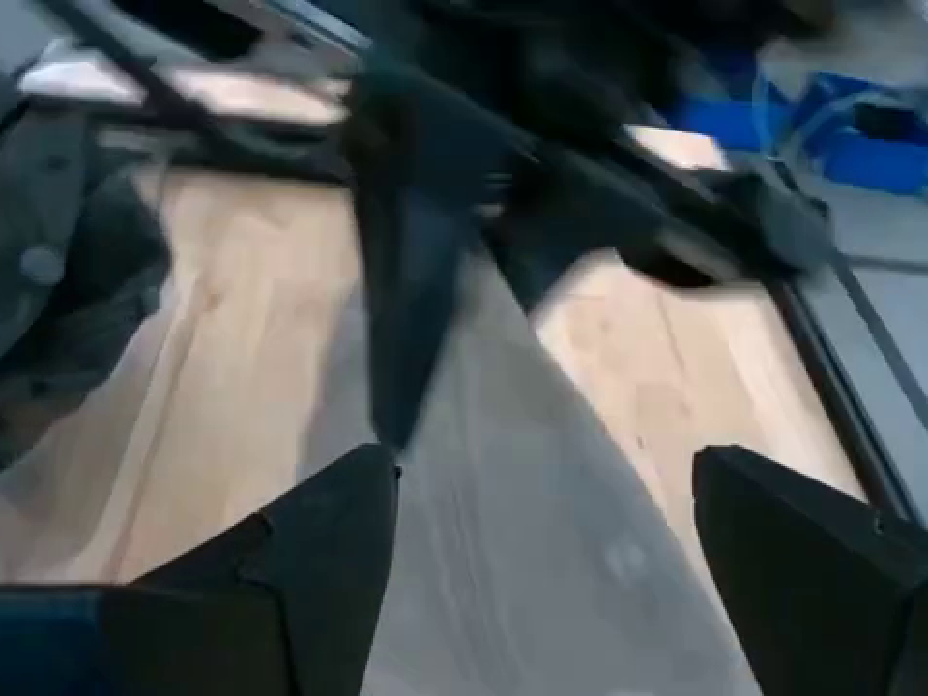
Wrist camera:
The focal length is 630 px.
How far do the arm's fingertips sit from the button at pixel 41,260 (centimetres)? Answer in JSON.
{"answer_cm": 27.3}

